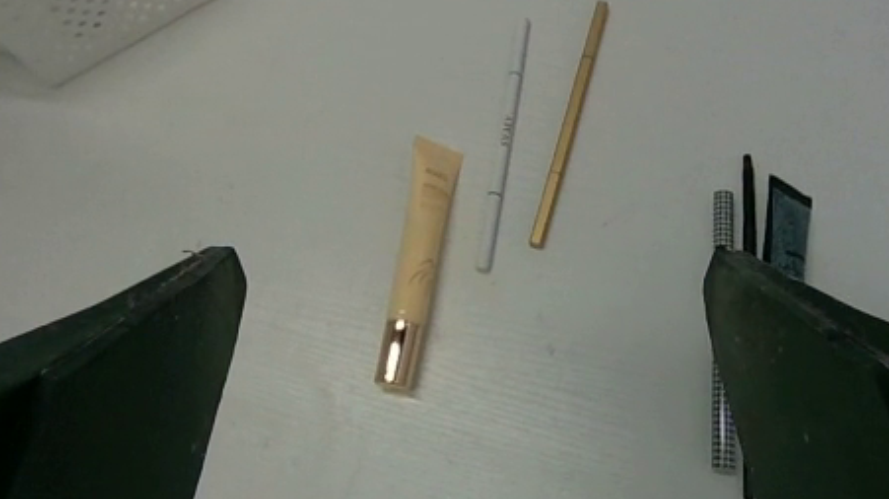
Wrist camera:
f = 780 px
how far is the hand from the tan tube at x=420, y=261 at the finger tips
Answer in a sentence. The separation between the fingertips and the tan tube at x=420, y=261 measures 0.224m.
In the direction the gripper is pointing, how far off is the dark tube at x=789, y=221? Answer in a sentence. Only counting the approach direction, the dark tube at x=789, y=221 is forward of the fingertip plane by 0.133m.
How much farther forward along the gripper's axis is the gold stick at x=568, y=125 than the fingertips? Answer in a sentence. The approach depth from the fingertips to the gold stick at x=568, y=125 is about 0.197m.
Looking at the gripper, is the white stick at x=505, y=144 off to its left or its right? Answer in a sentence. Horizontally, the white stick at x=505, y=144 is offset from the gripper to the right.
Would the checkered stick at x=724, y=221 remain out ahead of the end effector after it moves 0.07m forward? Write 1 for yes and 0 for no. 1
